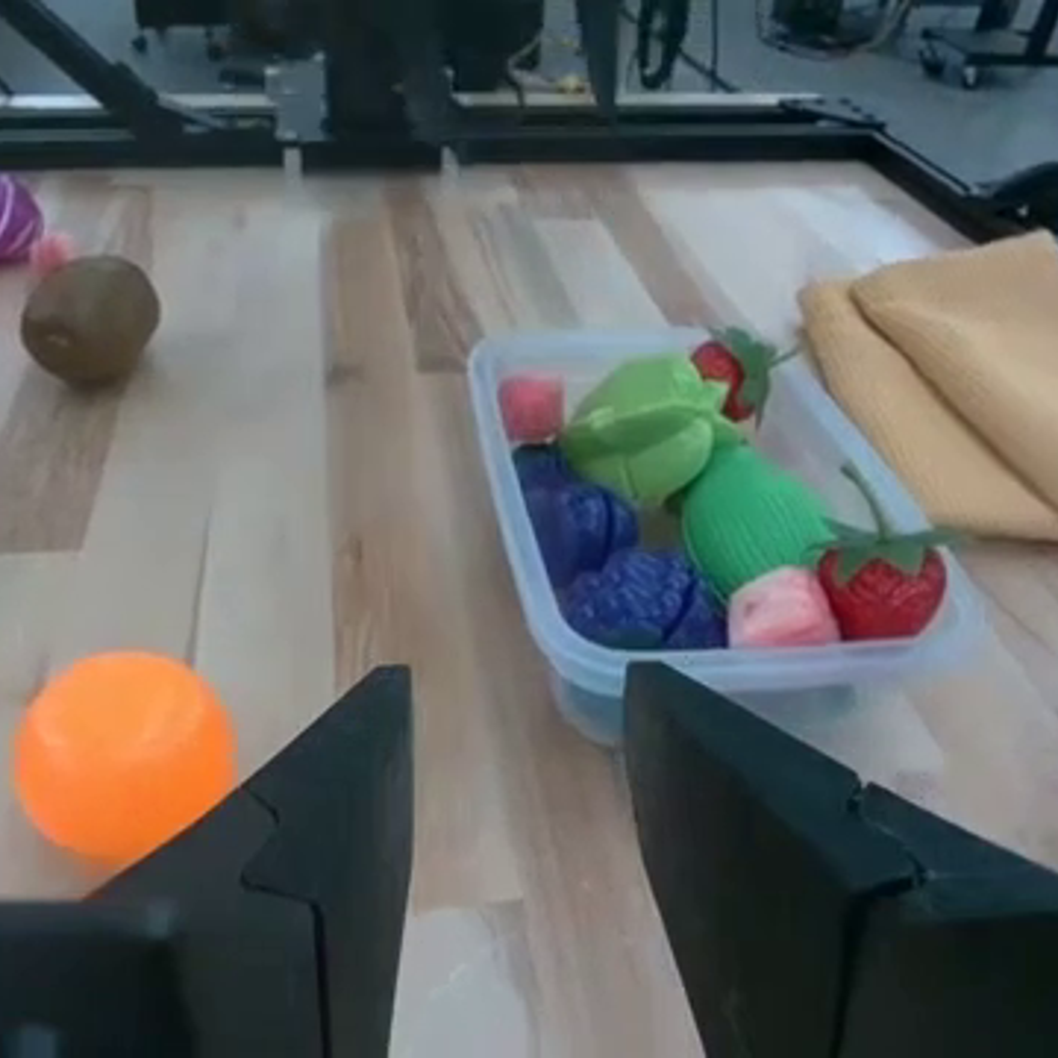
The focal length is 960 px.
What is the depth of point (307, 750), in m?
0.082
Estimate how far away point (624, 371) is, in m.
0.332
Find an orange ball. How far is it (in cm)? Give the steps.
Pixel: (127, 736)
Edge pixels: (27, 815), (213, 691)
Size in the image = sqrt((213 - 27)^2 + (815 - 691)^2) = 224 px
Actual size ≈ 5.0 cm
Depth = focal length * actual size / size in the image = 960 * 5.0 / 224 = 21.4 cm
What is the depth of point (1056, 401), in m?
0.367
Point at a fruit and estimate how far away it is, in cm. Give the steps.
Pixel: (880, 568)
Edge pixels: (826, 547), (945, 579)
Size in the image = sqrt((945 - 826)^2 + (579 - 547)^2) = 123 px
Actual size ≈ 3.2 cm
Depth = focal length * actual size / size in the image = 960 * 3.2 / 123 = 25.0 cm
